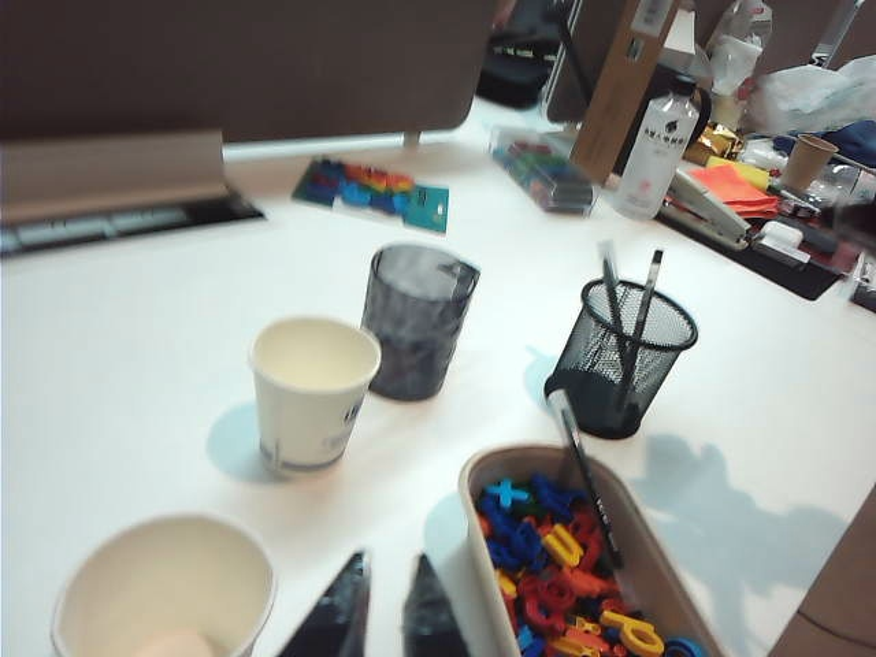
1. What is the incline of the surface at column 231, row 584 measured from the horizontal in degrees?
84 deg
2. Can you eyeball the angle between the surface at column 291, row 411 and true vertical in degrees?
8 deg
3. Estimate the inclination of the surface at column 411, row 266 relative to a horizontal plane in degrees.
86 deg
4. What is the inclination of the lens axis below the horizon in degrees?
35 deg
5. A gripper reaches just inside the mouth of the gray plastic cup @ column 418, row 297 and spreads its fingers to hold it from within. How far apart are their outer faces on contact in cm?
7.4 cm
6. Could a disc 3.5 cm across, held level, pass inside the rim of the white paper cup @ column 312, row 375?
yes
